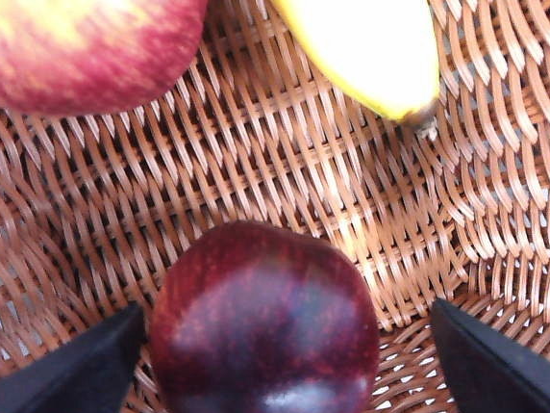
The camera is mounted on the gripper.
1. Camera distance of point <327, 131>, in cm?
about 15.5cm
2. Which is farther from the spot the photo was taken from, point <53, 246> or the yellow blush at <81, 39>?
point <53, 246>
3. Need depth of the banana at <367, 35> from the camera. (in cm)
about 11.2cm
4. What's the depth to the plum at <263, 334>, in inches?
about 3.7in
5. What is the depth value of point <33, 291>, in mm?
about 138mm
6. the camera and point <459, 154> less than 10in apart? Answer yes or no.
yes
